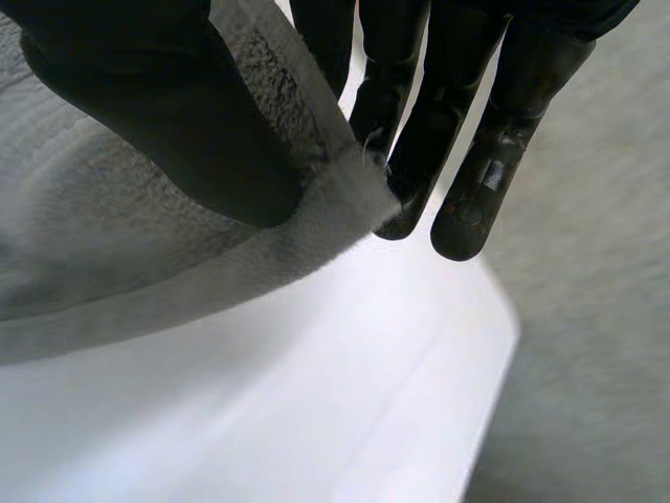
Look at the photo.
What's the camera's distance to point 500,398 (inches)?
30.4
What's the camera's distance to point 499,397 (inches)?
30.5
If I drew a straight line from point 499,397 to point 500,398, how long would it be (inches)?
0.1
